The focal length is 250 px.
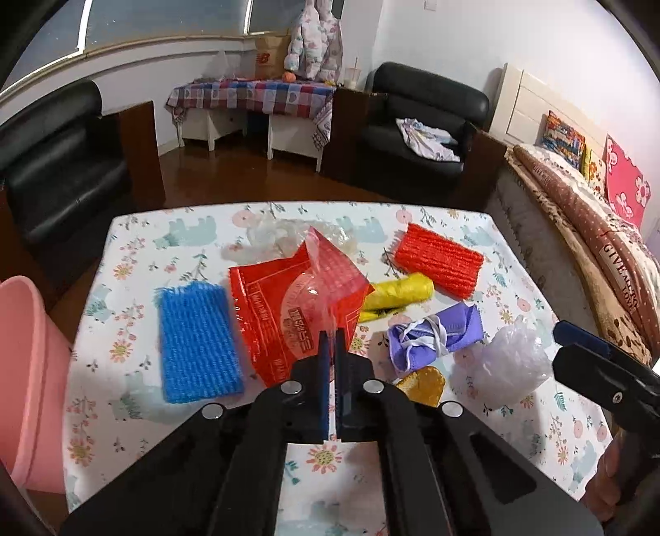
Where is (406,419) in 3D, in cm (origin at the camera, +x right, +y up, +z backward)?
(2.1, -4.2, -6.0)

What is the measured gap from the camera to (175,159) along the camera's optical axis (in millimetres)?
1439

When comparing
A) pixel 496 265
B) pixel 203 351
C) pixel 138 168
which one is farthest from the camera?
pixel 138 168

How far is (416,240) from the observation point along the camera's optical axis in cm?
24.7

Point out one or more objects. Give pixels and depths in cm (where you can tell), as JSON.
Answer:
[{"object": "orange peel", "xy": [425, 381], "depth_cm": 13.7}, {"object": "pink bin", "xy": [29, 371]}, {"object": "yellow bag", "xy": [396, 295], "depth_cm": 19.0}, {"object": "red foam net", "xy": [439, 264]}, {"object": "blue foam net", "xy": [198, 342]}, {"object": "crumpled clear film", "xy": [276, 239]}]

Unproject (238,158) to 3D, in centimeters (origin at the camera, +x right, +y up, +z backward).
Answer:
(-63.0, 76.2, -150.4)

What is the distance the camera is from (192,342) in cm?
14.4

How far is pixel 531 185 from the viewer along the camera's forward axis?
684 mm

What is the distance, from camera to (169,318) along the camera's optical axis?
149 mm

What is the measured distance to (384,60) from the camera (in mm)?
1305

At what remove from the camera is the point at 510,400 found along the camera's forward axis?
0.432 feet

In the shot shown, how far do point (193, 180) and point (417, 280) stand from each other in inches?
57.44

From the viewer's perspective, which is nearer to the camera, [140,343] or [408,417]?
[408,417]

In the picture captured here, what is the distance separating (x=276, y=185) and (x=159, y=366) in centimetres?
128.1

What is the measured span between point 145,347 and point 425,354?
0.653 feet

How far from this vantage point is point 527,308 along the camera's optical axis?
0.227 metres

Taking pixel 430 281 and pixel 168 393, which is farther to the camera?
pixel 430 281

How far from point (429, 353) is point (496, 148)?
3.977ft
